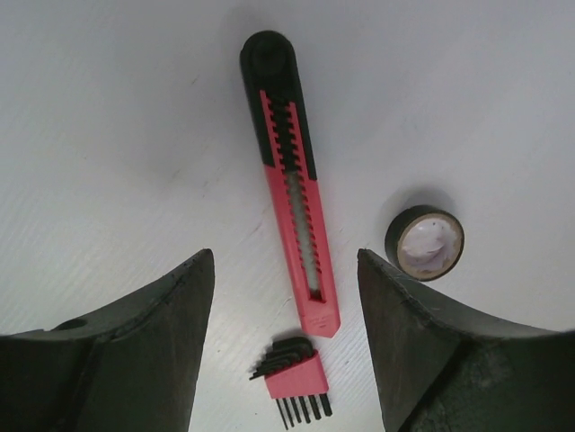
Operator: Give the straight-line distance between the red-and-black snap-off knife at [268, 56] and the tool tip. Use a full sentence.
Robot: Measured at the fingertips, my distance to the red-and-black snap-off knife at [268, 56] is 3.5 inches.
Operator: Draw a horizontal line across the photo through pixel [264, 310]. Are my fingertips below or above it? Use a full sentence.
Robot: In the photo, the fingertips are above pixel [264, 310].
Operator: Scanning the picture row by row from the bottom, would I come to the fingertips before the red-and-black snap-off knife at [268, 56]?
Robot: Yes.
